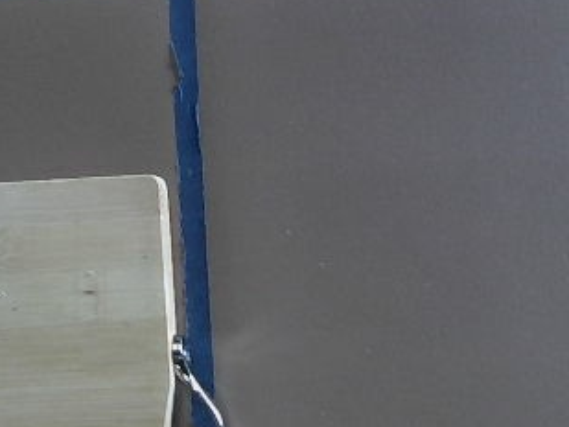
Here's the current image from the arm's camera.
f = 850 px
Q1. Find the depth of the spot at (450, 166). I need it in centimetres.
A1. Approximately 32.8 cm.

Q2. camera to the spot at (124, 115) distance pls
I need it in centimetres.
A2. Approximately 33.4 cm.

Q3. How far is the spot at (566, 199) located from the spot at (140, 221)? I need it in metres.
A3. Approximately 0.162 m.

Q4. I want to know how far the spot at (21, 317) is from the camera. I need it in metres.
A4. Approximately 0.322 m.

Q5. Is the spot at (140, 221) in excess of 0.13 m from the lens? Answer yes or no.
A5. Yes.

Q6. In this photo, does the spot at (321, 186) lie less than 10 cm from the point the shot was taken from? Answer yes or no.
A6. No.

